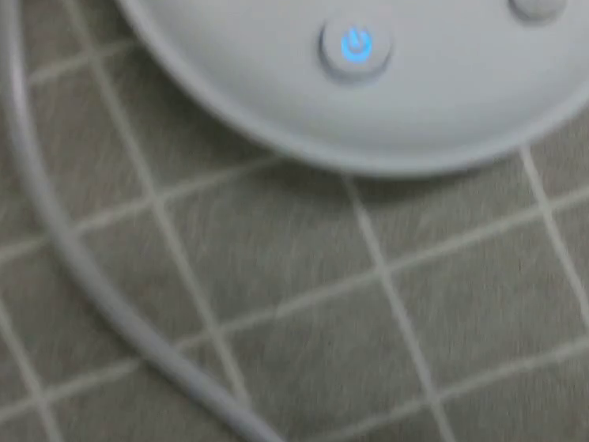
Measured from the camera, the blue-lit button at pixel 356,46 is 16cm away.
The camera is separated from the surface at 387,402 by 20cm.
In the real scene, the blue-lit button at pixel 356,46 and the surface at 582,51 are separated by 5cm, point to point.
In terms of distance to the camera, between the surface at 582,51 and the surface at 129,239 the larger belongs to the surface at 129,239.
When the surface at 422,156 and the surface at 6,286 are compared by distance to the camera, the closer is the surface at 422,156.
